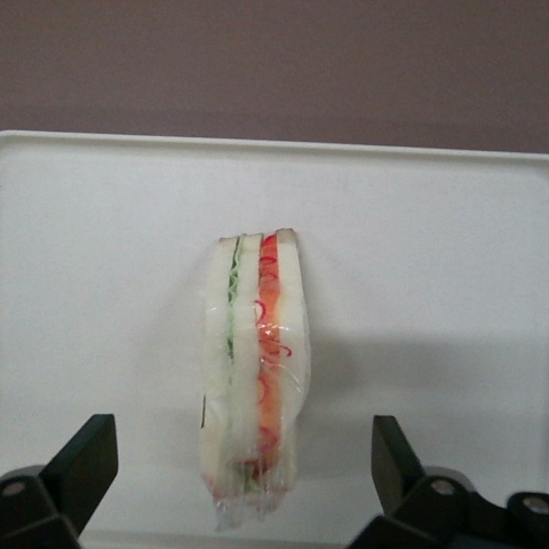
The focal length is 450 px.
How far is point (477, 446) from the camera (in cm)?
26.8
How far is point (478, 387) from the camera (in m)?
0.266
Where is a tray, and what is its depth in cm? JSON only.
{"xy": [84, 287], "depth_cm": 27.0}
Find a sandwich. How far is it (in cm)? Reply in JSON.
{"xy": [256, 378], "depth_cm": 18.5}
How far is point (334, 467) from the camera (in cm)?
27.1
